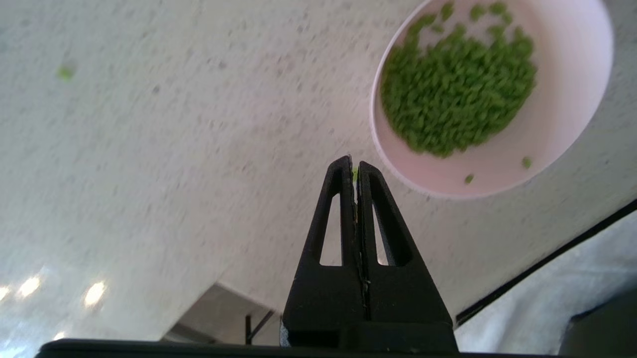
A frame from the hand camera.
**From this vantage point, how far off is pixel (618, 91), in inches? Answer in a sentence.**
From the viewpoint of this photo, pixel (618, 91) is 8.8 inches away.

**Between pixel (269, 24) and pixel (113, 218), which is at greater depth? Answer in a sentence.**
Between pixel (113, 218) and pixel (269, 24), the one that lies farther from the camera is pixel (113, 218).

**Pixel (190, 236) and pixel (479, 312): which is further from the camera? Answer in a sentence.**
Comparing pixel (190, 236) with pixel (479, 312), the object at greater depth is pixel (479, 312).

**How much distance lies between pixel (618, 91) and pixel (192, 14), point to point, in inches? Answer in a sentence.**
A straight line from pixel (618, 91) to pixel (192, 14) would be 11.1 inches long.

